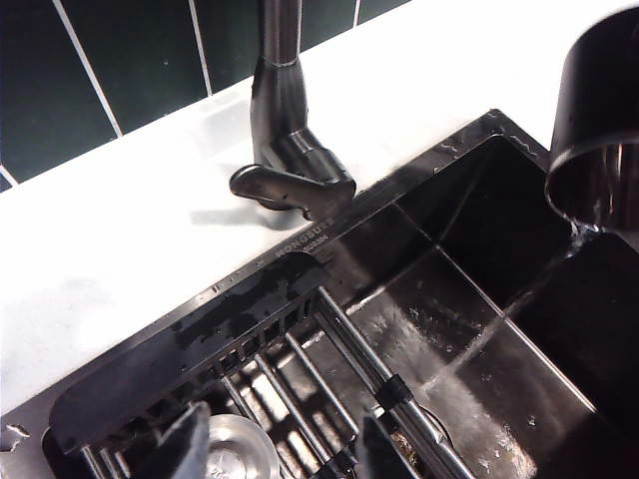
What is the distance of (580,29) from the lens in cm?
54.2

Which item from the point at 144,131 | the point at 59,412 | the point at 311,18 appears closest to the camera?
the point at 59,412

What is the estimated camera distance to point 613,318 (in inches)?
17.73

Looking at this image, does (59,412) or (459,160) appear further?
(459,160)

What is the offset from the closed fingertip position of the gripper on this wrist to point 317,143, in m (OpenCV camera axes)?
(0.002, -0.106, 0.222)

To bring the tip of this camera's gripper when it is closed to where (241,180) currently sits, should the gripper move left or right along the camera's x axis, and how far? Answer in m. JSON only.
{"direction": "left", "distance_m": 0.035}

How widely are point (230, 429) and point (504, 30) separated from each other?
51.6 centimetres

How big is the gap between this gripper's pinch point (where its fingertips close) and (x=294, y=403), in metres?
0.30

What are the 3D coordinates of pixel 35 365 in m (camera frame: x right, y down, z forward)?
(-0.202, 0.086, 0.314)

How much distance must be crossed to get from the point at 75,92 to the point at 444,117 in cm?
32.9

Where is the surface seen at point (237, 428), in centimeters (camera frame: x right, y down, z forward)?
(-7.1, 14.7, 35.5)

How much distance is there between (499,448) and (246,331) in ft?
1.13

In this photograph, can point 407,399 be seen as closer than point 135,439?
Yes

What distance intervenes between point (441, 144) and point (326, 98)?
0.410 ft

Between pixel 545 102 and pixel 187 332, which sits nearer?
pixel 187 332

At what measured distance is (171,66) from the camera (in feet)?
1.07

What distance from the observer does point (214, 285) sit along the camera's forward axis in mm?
350

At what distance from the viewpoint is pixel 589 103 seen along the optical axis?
252 mm

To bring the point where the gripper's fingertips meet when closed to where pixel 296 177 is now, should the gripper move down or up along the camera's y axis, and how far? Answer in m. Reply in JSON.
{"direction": "up", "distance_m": 0.075}

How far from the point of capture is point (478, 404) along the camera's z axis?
20.65 inches

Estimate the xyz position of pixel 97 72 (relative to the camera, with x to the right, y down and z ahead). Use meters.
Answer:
(-0.149, -0.109, 0.294)

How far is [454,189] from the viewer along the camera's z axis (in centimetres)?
48.6

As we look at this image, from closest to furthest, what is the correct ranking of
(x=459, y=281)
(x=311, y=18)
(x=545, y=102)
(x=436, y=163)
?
1. (x=311, y=18)
2. (x=436, y=163)
3. (x=545, y=102)
4. (x=459, y=281)

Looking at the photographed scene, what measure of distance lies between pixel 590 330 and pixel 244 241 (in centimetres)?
37.5

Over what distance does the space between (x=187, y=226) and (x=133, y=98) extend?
0.10m

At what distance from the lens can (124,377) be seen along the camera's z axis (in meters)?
0.31

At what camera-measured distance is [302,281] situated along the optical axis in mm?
354
